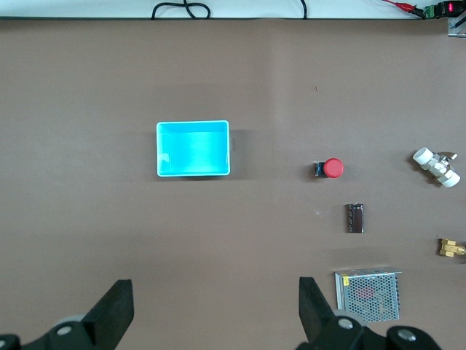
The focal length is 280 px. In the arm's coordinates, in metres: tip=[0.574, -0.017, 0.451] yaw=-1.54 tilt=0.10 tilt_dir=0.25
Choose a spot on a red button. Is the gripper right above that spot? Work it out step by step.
Red button: at (333, 168)
Spot straight below the gripper: (236, 208)
Error right in the picture: about 0.193 m
Error up in the picture: about 0.081 m
Picture right, in the arm's axes = (cos(yaw), sin(yaw)) = (cos(-1.54), sin(-1.54)) = (0.031, -1.000)
Picture up, in the arm's axes = (-sin(yaw), cos(yaw)) = (1.000, 0.031)
Move = error right * picture right + error up * picture up = 0.193 * (0.031, -1.000) + 0.081 * (1.000, 0.031) = (0.087, -0.190) m
Target = tip + move = (0.574, -0.017) + (0.087, -0.190) = (0.661, -0.207) m
Distance to move = sqrt(0.087^2 + (-0.190)^2) = 0.209 m
Lined up (within 0.02 m)? 0.209 >= 0.02, so no
